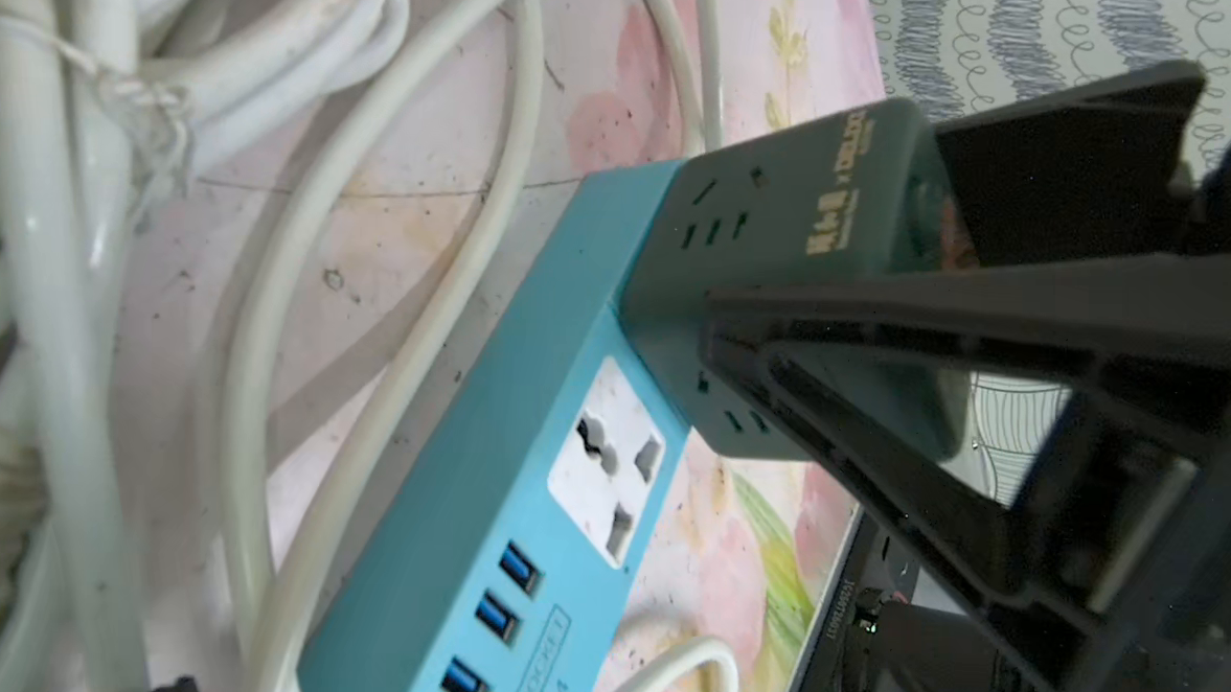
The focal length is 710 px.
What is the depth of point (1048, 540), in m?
0.11
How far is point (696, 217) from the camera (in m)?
0.16
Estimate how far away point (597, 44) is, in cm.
21.2
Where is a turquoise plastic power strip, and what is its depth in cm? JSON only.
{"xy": [452, 664], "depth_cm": 12.5}
